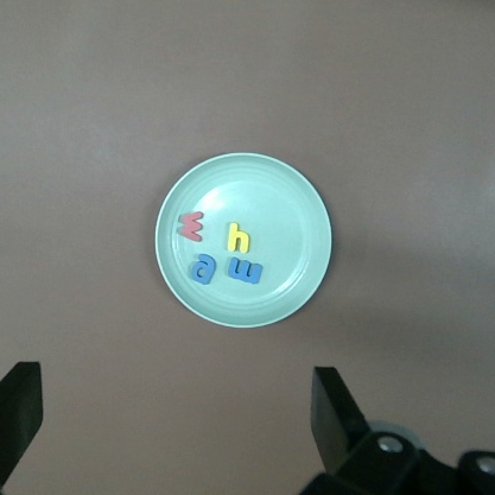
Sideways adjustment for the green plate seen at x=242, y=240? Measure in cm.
For the fingers to line up with the green plate seen at x=242, y=240, the hand should shift 5.2 cm right.

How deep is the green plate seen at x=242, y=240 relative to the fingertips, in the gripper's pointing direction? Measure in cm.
Counting only the direction the gripper points, the green plate seen at x=242, y=240 is ahead of the jaw tips by 37.5 cm.

